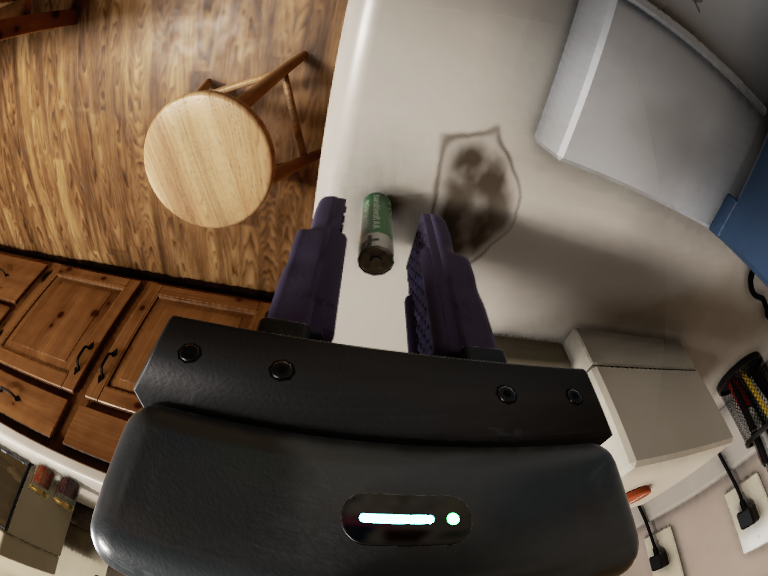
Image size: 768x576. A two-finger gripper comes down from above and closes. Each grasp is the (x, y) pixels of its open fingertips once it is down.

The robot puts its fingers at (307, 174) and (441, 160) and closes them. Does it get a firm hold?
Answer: No

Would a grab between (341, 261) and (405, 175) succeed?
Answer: Yes

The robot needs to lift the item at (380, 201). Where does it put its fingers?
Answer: [[335, 223], [416, 224]]

